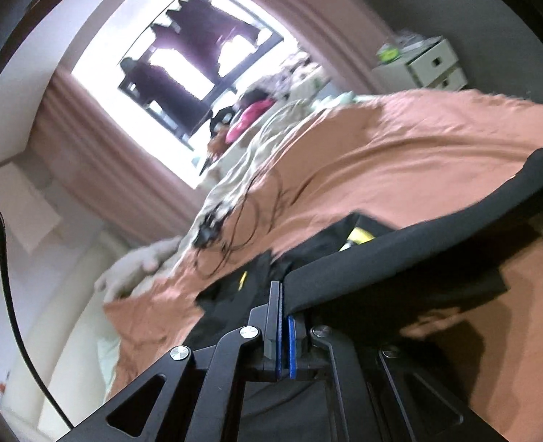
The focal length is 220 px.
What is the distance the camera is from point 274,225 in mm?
584

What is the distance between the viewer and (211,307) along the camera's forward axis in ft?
1.610

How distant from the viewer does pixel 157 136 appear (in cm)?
197.5

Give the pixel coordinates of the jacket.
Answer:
(405, 256)

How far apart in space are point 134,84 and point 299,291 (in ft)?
6.674

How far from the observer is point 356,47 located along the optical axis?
997mm

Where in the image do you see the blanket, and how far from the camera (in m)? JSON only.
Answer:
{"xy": [387, 154], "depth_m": 0.390}

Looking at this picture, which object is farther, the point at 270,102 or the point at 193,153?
the point at 193,153

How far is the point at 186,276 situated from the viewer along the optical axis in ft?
2.442

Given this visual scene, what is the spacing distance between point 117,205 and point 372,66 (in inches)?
79.16

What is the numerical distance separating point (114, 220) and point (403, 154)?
1865 mm

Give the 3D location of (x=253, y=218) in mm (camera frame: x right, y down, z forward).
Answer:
(-50, -6, 626)

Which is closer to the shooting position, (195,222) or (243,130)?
(195,222)

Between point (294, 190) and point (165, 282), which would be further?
point (165, 282)

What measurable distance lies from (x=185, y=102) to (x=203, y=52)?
44.2 centimetres

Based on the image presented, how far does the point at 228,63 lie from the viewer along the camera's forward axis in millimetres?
1724

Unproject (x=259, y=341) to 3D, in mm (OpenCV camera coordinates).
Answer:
(-5, 43, 73)

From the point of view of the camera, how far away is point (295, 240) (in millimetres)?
474

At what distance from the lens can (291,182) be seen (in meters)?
0.592
